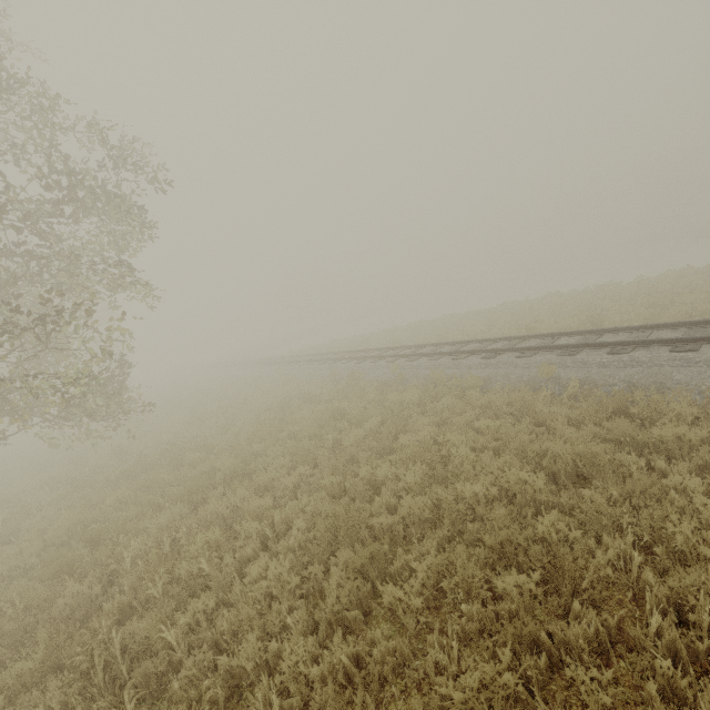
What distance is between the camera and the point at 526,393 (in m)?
8.54

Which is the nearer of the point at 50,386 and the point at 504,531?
the point at 504,531

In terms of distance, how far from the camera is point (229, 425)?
13.3 m

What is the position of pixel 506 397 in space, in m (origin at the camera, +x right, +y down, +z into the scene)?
(3.87, 1.09, 9.08)

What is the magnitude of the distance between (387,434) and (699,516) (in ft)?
19.1

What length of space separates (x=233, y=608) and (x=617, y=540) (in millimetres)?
4735

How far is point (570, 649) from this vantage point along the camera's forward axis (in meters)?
3.26

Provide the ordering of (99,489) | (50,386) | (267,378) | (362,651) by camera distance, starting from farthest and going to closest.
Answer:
(267,378), (99,489), (50,386), (362,651)

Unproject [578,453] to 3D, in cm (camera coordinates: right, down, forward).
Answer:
(367, 161, 583)

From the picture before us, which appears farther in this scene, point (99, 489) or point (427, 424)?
point (99, 489)

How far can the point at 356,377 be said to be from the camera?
15219 millimetres

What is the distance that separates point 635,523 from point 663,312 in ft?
39.9

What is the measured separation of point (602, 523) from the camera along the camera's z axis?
15.0ft

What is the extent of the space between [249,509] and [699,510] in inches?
263

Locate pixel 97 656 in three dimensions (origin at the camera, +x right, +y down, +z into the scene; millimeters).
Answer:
(-2966, 3463, 4082)

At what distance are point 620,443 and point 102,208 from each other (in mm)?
12630

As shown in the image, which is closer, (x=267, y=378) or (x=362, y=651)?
(x=362, y=651)

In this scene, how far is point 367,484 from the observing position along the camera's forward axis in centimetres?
715

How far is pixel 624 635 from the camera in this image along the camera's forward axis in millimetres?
3426

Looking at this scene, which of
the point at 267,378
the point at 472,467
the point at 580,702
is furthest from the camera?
the point at 267,378

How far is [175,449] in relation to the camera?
11.7m

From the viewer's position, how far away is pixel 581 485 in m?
5.64
